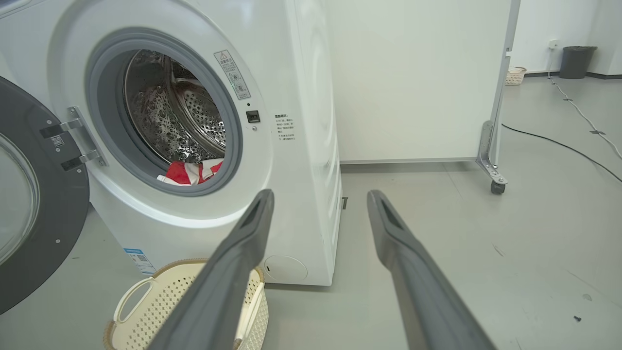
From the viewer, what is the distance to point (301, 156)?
44.3cm

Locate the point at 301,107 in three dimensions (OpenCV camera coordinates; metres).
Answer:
(-0.010, -0.139, 0.400)

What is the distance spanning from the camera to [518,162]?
1.105 meters

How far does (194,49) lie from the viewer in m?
0.398

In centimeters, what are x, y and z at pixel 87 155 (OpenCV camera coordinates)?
(-49.8, -7.8, 53.2)

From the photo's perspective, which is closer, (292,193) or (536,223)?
(292,193)

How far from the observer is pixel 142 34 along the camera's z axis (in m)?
0.396

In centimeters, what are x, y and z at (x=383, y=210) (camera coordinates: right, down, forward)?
(3.2, 0.8, 9.9)

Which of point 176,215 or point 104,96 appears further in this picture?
point 176,215

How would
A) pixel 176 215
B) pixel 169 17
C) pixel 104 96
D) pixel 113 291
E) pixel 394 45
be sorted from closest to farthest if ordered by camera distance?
1. pixel 169 17
2. pixel 104 96
3. pixel 176 215
4. pixel 113 291
5. pixel 394 45

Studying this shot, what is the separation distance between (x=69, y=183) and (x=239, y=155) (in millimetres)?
371

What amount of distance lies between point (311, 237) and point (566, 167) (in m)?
1.271

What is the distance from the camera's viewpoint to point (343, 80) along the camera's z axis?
97.8cm

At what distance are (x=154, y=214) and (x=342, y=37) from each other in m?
0.882

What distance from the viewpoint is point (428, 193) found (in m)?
0.988

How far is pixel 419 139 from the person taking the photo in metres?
1.032

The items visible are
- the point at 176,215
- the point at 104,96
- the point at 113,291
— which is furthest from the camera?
the point at 113,291

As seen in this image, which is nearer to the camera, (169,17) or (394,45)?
(169,17)

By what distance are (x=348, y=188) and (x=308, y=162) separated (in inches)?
27.47

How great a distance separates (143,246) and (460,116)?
4.009 ft

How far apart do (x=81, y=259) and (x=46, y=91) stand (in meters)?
0.734

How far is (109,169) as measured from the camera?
574 millimetres

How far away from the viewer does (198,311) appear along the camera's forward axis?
6.0 centimetres
